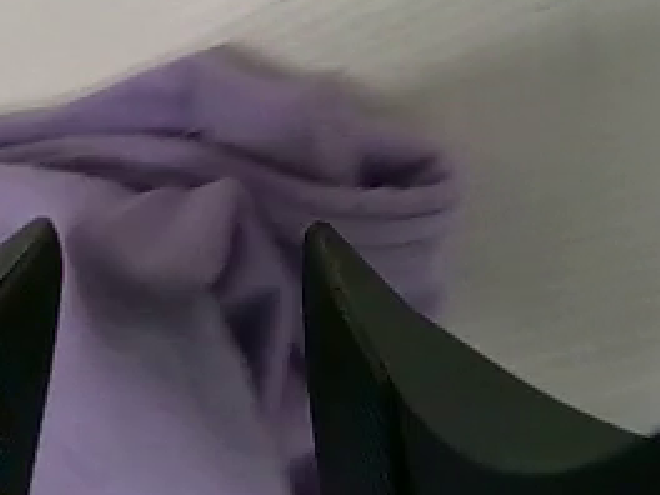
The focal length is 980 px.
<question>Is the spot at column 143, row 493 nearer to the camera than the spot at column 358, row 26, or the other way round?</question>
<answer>The closer one is the spot at column 358, row 26.</answer>
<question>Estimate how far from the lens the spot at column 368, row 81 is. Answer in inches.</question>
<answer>Maybe 6.6 inches.</answer>
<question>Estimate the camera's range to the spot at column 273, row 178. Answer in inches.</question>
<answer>6.8 inches.</answer>
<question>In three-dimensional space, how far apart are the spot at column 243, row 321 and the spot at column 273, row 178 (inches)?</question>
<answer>Straight line: 1.1 inches.</answer>
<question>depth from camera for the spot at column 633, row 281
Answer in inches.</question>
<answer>6.8 inches or so.</answer>
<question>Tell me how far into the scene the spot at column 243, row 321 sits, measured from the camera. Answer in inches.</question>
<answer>I'd say 7.1 inches.</answer>
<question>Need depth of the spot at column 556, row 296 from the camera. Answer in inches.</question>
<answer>It's 7.0 inches away.</answer>
